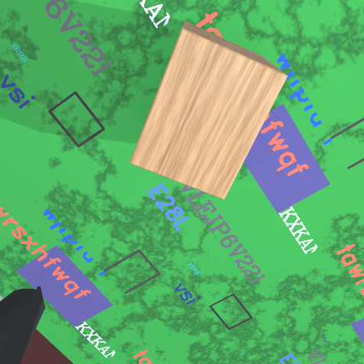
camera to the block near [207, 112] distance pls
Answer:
Its depth is about 18.4 centimeters.
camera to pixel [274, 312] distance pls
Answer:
Its depth is about 32.0 centimeters.
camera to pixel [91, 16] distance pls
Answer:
Its depth is about 23.5 centimeters.
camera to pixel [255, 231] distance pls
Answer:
Its depth is about 29.0 centimeters.
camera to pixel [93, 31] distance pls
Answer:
Its depth is about 23.8 centimeters.
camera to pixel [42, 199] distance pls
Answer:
Its depth is about 28.4 centimeters.
